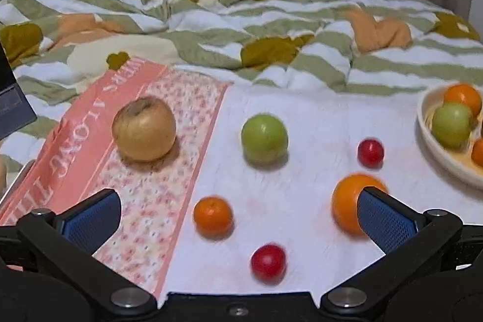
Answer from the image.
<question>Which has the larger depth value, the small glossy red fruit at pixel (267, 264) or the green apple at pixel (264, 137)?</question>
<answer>green apple</answer>
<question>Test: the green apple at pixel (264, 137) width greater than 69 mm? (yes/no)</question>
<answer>No.</answer>
